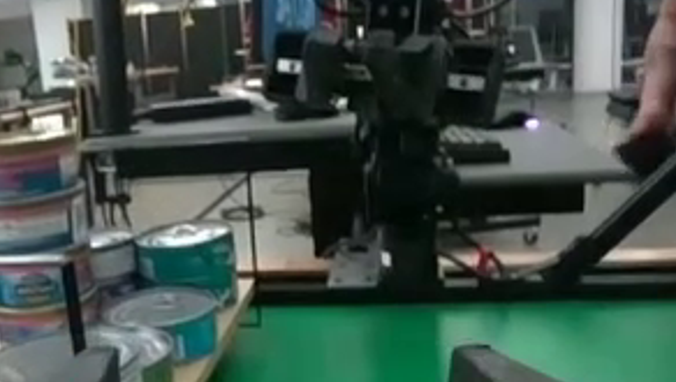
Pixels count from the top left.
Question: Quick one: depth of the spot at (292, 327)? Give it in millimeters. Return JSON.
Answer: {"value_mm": 703}

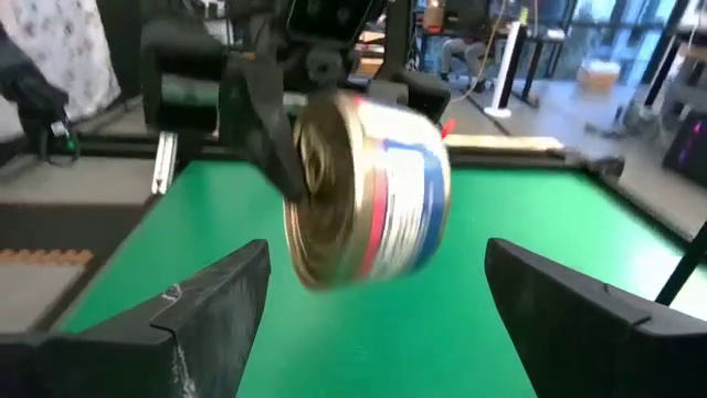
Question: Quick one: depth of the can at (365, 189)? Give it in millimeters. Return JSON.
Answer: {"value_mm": 125}

